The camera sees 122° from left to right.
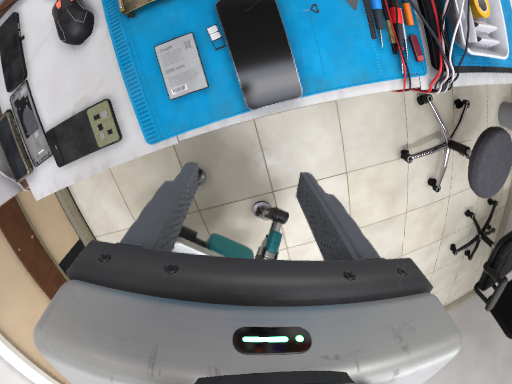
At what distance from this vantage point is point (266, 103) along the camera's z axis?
292 millimetres

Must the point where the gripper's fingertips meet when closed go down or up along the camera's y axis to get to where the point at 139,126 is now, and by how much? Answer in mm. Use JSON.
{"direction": "up", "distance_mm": 83}

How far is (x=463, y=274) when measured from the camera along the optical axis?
171.7cm

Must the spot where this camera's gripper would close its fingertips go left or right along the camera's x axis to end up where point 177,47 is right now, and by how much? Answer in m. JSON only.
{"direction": "left", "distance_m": 0.095}

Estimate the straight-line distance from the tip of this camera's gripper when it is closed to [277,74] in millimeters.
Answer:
157

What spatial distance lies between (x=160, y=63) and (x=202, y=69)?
5.8cm

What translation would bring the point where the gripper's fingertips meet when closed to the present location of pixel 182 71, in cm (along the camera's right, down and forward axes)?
(-8.8, -14.5, 6.6)

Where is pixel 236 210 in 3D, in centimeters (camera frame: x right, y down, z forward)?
(-10.2, 9.7, 125.9)

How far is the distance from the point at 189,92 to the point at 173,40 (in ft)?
0.249

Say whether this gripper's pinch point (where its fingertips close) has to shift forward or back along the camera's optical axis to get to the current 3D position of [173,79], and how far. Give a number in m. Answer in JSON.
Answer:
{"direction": "forward", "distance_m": 0.070}

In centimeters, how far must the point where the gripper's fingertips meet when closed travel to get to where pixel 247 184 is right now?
99.2

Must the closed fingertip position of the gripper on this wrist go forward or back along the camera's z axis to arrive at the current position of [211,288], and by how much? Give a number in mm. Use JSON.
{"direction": "back", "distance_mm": 144}

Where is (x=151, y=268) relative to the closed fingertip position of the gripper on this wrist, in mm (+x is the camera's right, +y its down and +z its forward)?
(-26, 34, -141)

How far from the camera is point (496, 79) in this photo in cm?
27.5

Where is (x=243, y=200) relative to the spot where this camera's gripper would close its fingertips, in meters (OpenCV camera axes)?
(-0.058, 0.054, 1.028)

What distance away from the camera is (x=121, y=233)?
1.296 meters

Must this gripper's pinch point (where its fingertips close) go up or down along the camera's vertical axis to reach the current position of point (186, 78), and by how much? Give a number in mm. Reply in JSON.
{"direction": "up", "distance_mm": 136}

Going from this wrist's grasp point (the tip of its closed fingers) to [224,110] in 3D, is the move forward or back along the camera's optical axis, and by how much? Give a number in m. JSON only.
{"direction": "forward", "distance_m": 0.095}

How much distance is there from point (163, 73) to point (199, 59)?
5.1cm

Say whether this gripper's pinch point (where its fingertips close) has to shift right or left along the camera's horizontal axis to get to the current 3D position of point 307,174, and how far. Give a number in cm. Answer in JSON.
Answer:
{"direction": "right", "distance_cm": 5.0}
